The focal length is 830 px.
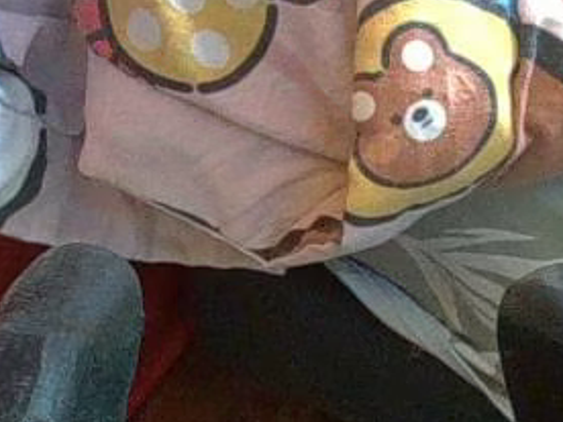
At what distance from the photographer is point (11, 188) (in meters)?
0.320

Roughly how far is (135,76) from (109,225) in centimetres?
9.1

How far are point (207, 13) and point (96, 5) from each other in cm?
4.4

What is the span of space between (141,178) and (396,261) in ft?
0.505

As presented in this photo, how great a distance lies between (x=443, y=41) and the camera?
0.258 meters

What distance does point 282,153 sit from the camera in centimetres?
29.7

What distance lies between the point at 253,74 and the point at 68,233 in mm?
119

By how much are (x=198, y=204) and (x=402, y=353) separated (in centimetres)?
20.5

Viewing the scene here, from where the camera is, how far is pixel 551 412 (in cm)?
8.9

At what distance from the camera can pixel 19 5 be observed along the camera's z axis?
1.049 feet

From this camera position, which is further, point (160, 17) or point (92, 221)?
point (92, 221)

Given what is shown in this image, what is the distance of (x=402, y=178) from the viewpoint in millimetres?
261

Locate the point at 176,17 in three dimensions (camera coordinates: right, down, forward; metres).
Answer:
(-0.037, -0.067, 0.290)

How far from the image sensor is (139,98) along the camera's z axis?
30.0 centimetres

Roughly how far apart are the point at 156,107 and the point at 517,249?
15.8 cm

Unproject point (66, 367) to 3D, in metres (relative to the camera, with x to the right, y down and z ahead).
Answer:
(-0.019, 0.014, 0.069)

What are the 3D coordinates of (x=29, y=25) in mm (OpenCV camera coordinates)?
(-99, -72, 322)

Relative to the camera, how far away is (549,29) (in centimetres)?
26.2

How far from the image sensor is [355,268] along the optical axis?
17.28 inches
